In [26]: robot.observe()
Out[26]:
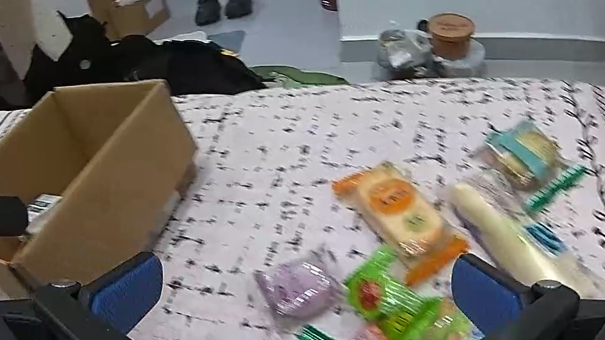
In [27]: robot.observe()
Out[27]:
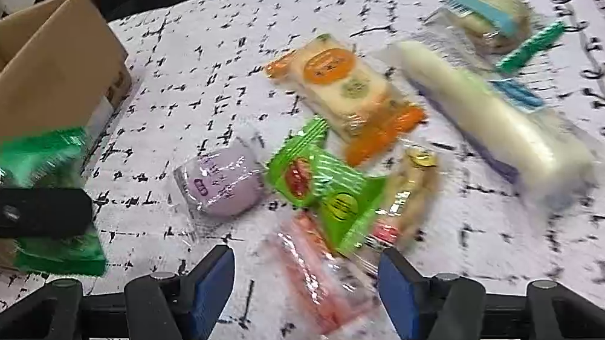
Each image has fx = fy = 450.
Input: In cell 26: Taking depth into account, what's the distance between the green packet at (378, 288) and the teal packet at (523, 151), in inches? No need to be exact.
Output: About 6 inches apart.
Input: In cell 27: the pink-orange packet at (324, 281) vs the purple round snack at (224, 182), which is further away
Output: The purple round snack, I'd say.
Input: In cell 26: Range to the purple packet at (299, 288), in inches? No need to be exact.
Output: Roughly 11 inches.
